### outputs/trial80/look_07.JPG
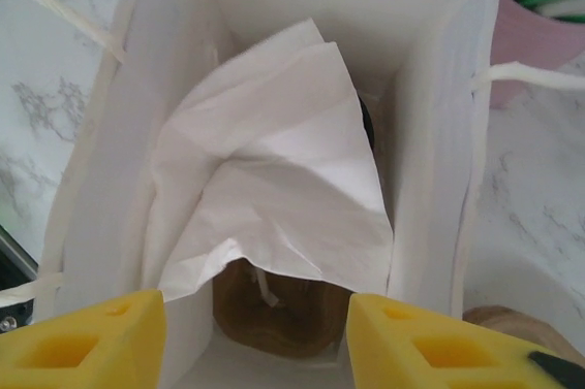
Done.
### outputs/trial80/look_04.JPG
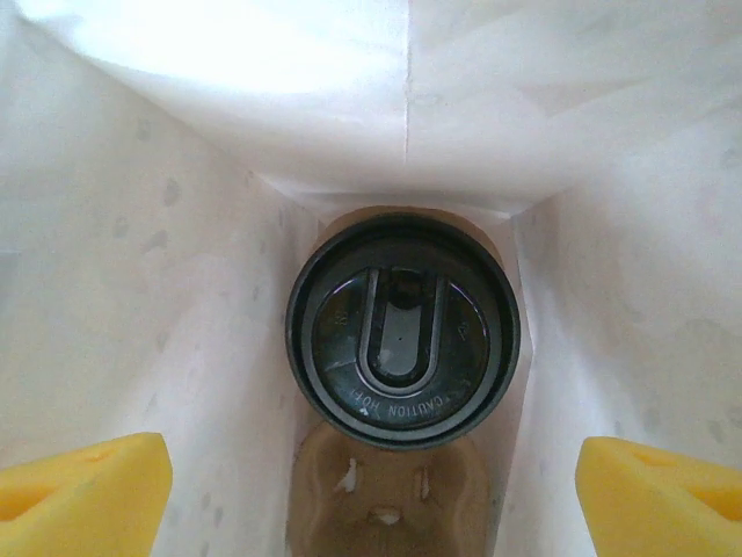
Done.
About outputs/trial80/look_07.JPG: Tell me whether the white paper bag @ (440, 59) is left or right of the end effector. To line up with the white paper bag @ (440, 59), the gripper must shift right.
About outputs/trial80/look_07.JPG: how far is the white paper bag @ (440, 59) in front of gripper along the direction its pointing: The white paper bag @ (440, 59) lies ahead of the gripper tips, along the gripper axis, by 3.6 inches.
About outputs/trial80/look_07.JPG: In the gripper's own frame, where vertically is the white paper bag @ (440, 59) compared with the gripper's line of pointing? To bring the jaws onto the white paper bag @ (440, 59) vertically in the wrist view, the gripper should travel 1.5 inches up.
